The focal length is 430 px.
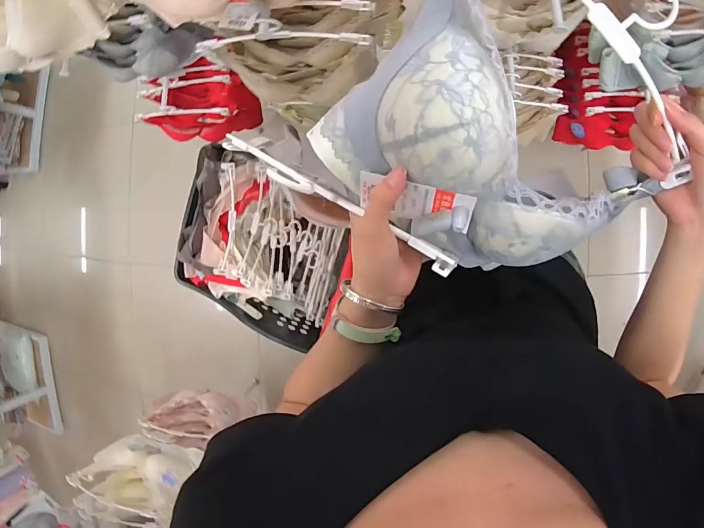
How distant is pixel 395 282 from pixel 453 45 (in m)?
0.19

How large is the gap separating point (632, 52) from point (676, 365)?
0.30 m

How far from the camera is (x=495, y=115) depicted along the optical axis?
260 mm

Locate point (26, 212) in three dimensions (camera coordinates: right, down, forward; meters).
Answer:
(-1.627, -0.197, 1.663)

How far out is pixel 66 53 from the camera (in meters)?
0.49

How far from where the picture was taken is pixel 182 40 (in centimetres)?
70.1

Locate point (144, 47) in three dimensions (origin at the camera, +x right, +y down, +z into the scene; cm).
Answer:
(-39.8, -40.1, 66.2)

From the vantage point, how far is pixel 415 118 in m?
0.27

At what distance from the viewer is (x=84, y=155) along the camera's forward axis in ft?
5.18

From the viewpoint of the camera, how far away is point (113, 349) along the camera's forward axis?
5.347ft

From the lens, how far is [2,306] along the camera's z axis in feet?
5.86

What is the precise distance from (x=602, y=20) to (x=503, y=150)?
0.412 feet

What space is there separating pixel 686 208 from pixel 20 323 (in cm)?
248.3

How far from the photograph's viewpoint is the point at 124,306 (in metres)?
1.63

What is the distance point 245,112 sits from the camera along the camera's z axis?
3.344 ft

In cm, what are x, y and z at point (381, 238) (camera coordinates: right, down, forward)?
(2.2, -1.9, 32.2)

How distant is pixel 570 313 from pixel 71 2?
734mm
